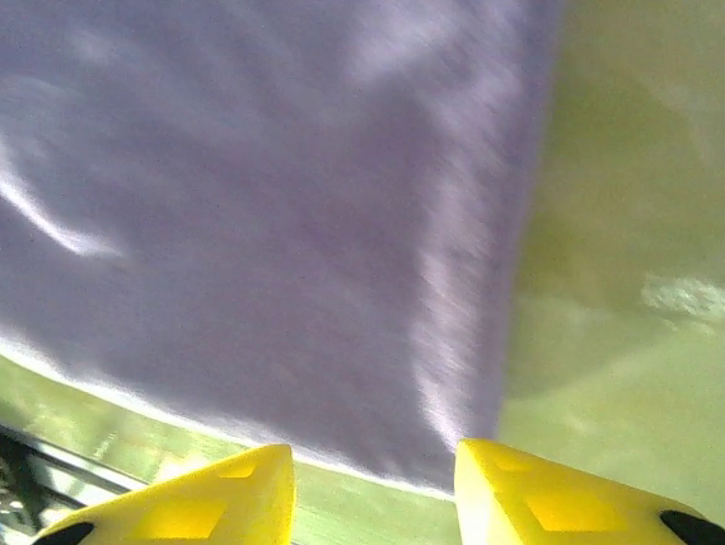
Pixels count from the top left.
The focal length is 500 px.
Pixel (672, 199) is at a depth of 101 millimetres.
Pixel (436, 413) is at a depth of 141 millimetres.
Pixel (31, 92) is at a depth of 151 millimetres.
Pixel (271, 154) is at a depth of 134 millimetres.
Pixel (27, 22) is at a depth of 145 millimetres.
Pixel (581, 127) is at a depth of 103 millimetres.
